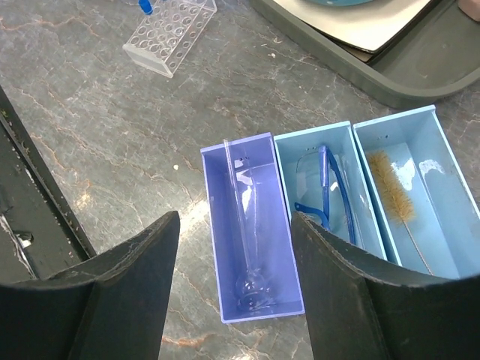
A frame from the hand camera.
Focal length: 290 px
Query: Is the light blue tray at (445, 225) inside 0.38 metres of the manipulator's finger tips?
Result: yes
